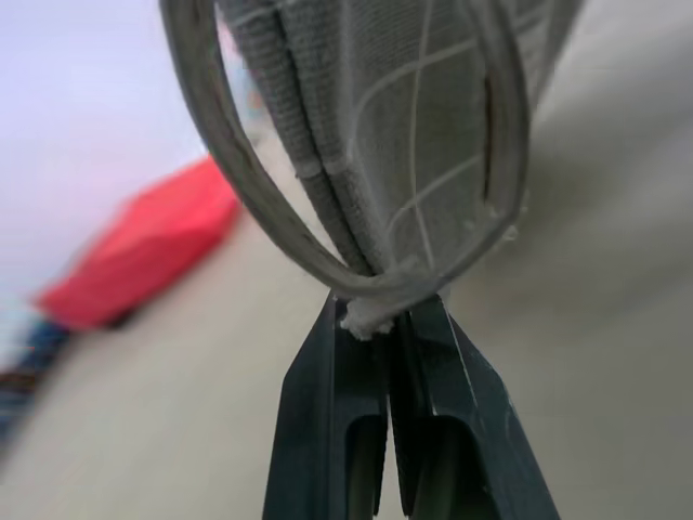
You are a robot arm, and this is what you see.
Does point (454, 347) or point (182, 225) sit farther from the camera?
point (182, 225)
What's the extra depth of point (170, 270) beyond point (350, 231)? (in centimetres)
30.3
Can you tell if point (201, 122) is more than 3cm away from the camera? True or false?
true
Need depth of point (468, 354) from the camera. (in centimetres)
6.6
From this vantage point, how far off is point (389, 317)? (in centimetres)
6.6
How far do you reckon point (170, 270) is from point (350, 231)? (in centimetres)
33.8
